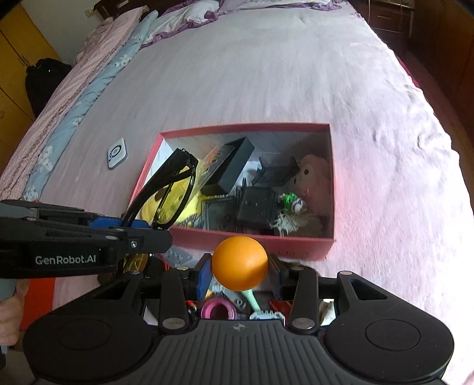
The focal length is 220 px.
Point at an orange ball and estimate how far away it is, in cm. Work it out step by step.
Pixel: (239, 264)
Edges: (239, 235), (239, 291)
Size in the image = 291 - 235 = 56 px
Physical size ≈ 3.4 cm
Depth = focal length * physical size / size in the image = 220 * 3.4 / 56 = 13.4 cm
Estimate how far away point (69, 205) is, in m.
0.499
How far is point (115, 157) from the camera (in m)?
0.497
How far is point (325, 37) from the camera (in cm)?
56.0
